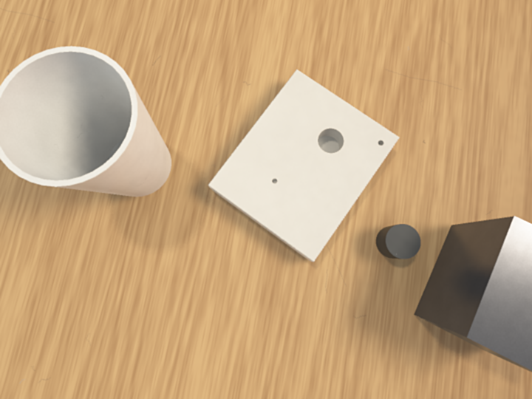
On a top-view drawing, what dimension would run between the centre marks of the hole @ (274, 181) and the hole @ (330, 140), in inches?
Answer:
2.1
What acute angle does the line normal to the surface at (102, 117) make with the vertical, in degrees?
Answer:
83
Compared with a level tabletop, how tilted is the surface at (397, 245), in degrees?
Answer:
0
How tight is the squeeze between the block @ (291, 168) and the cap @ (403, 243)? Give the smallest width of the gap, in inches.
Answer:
1.2
